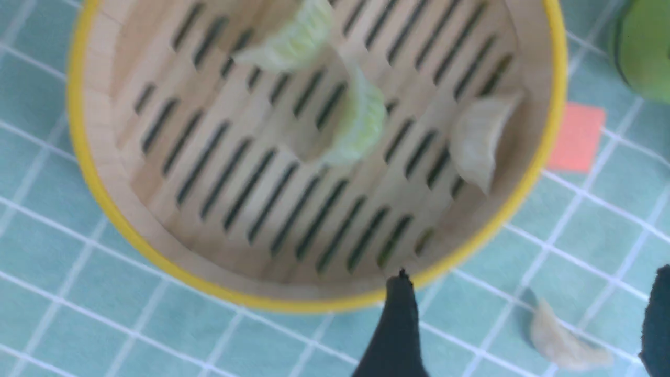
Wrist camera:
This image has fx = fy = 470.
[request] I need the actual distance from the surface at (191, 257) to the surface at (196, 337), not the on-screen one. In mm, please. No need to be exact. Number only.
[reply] 72
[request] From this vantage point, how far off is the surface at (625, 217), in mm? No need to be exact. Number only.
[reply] 291
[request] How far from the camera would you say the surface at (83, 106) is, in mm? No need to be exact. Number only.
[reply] 209
